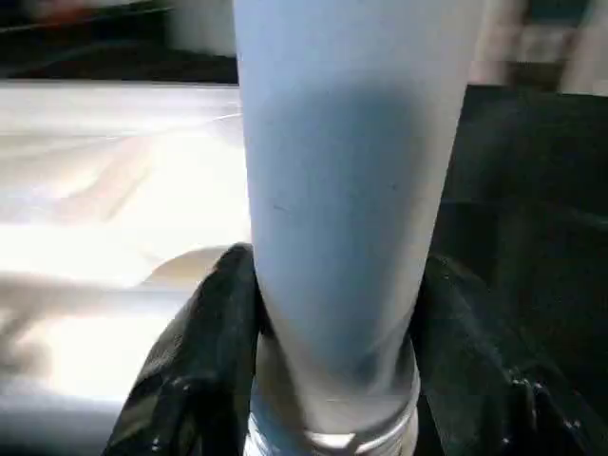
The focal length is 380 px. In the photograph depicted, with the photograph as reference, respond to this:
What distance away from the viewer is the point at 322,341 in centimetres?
6.8

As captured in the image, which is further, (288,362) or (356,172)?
(288,362)

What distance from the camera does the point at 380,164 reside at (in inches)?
2.02

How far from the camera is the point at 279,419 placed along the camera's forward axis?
8.3 centimetres

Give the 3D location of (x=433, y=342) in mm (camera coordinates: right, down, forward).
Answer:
(25, 21, 72)

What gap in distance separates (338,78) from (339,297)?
34mm

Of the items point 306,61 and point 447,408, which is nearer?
point 306,61

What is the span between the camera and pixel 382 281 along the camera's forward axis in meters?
0.062

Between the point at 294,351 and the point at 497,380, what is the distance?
3.4 centimetres

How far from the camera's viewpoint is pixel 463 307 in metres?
0.066

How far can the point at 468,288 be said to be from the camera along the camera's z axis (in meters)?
0.069

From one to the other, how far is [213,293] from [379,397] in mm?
41

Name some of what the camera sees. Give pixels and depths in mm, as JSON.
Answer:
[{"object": "tube", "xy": [341, 189], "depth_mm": 53}]

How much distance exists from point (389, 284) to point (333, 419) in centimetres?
3.5

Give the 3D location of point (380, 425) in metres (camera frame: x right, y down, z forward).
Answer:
(0.017, 0.042, 0.081)

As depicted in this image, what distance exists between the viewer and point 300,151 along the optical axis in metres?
0.051

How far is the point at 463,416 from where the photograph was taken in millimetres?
62
